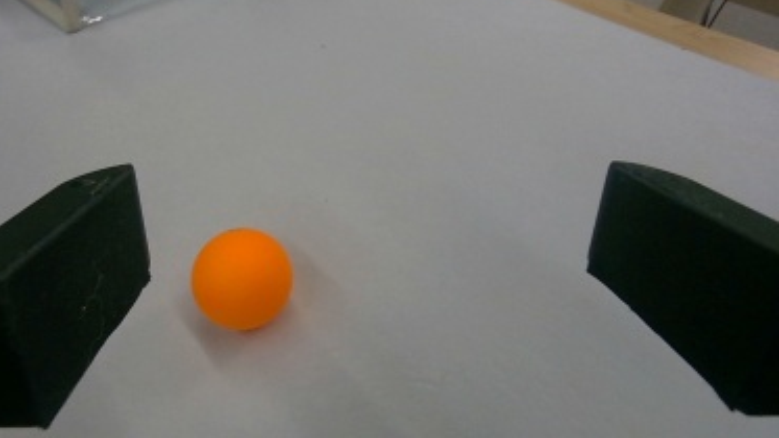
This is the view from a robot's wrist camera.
How wide is the ball from the gripper's point of view?
[1] 1.8 centimetres
[2] 0.4 centimetres
[3] 0.8 centimetres
[4] 3.9 centimetres
[4]
Depth estimate for the ball, please.
[1] 4.4 centimetres
[2] 8.7 centimetres
[3] 16.9 centimetres
[4] 2.3 centimetres
[3]
